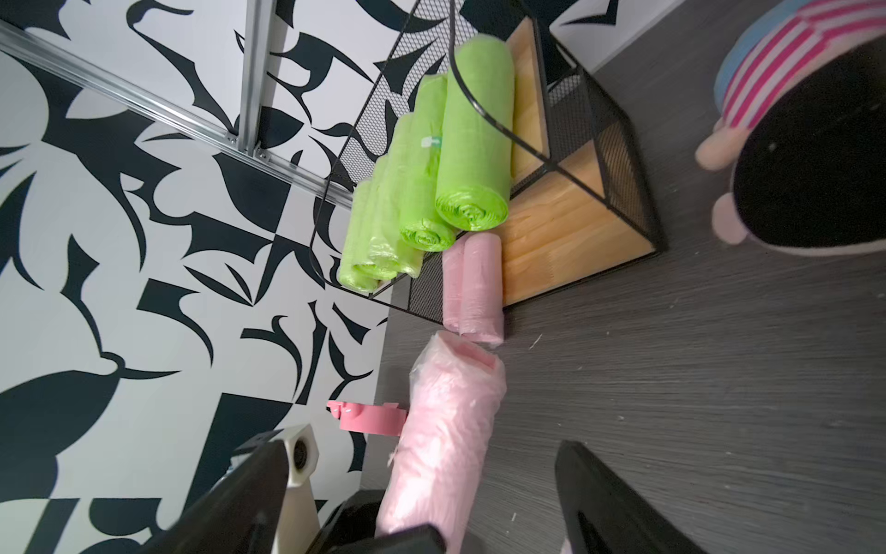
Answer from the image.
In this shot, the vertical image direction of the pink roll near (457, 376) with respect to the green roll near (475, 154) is down.
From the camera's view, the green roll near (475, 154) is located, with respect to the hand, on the right.
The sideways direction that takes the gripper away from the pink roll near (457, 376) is left.
